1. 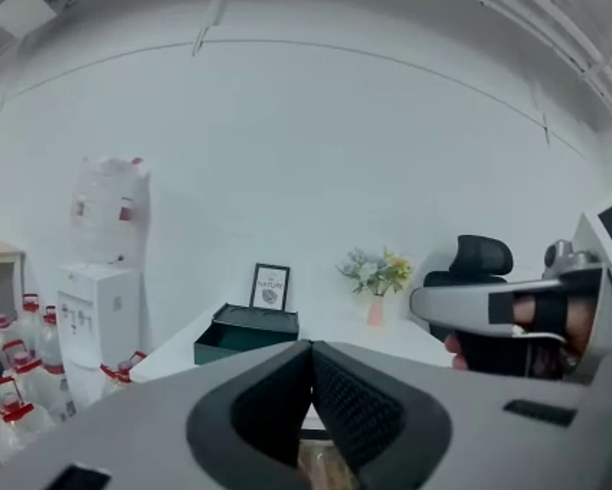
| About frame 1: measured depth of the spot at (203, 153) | 36.2 inches |
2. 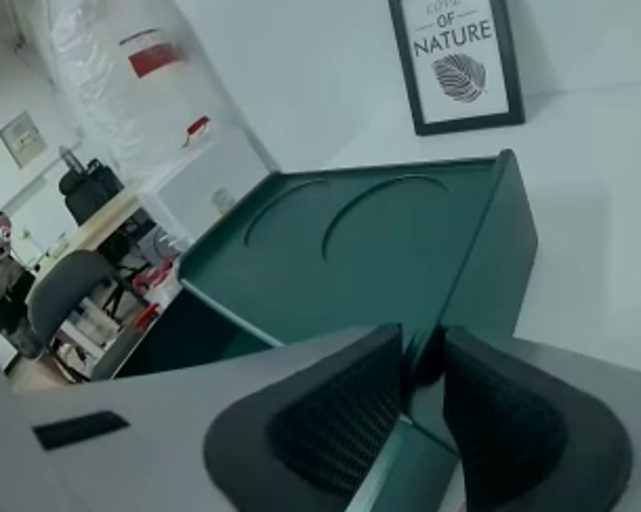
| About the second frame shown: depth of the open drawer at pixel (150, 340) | 10.5 inches |
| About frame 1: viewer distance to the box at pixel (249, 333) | 22.1 inches |
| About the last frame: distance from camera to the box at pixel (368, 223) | 7.0 inches |
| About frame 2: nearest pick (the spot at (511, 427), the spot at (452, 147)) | The spot at (511, 427) |
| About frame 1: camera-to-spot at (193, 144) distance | 36.1 inches |
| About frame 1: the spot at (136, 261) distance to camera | 35.4 inches |
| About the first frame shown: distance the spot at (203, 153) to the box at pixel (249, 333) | 32.8 inches |
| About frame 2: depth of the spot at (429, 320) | 4.5 inches |
